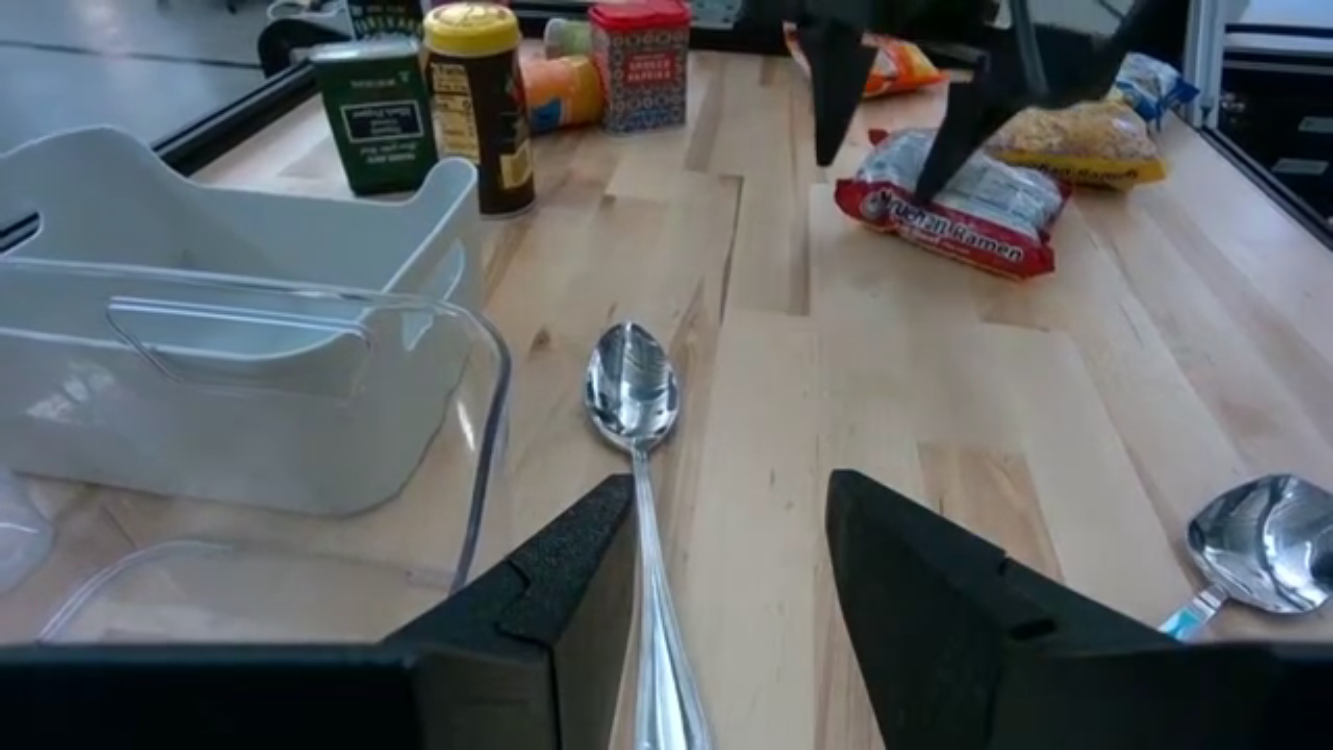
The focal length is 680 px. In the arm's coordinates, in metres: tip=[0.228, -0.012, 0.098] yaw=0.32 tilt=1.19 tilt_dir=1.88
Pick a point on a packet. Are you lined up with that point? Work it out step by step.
Packet: at (948, 198)
Going straight down, the gripper lands: below the picture
Offset right in the picture ≈ 0.144 m
Offset up in the picture ≈ 0.277 m
Picture right, in the arm's axes = (cos(yaw), sin(yaw)) = (cos(0.32), sin(0.32)) = (0.949, 0.315)
Picture up, in the arm's axes = (-sin(yaw), cos(yaw)) = (-0.315, 0.949)
Move = offset right * picture right + offset up * picture up = 0.144 * (0.949, 0.315) + 0.277 * (-0.315, 0.949) = (0.049, 0.308) m
New position = tip + move = (0.228, -0.012) + (0.049, 0.308) = (0.277, 0.296) m
Length of the move = sqrt(0.049^2 + 0.308^2) = 0.312 m
Lined up (within 0.02 m)? 0.312 >= 0.02, so no
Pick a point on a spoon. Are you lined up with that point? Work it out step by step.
Spoon: at (632, 396)
Going straight down, the gripper lands: below the picture
Offset right in the picture ≈ -0.023 m
Offset up in the picture ≈ 0.130 m
Picture right, in the arm's axes = (cos(yaw), sin(yaw)) = (cos(0.32), sin(0.32)) = (0.949, 0.315)
Picture up, in the arm's axes = (-sin(yaw), cos(yaw)) = (-0.315, 0.949)
Move = offset right * picture right + offset up * picture up = -0.023 * (0.949, 0.315) + 0.130 * (-0.315, 0.949) = (-0.063, 0.116) m
New position = tip + move = (0.228, -0.012) + (-0.063, 0.116) = (0.165, 0.104) m
Length of the move = sqrt((-0.063)^2 + 0.116^2) = 0.132 m
Lined up (within 0.02 m)? 0.132 >= 0.02, so no
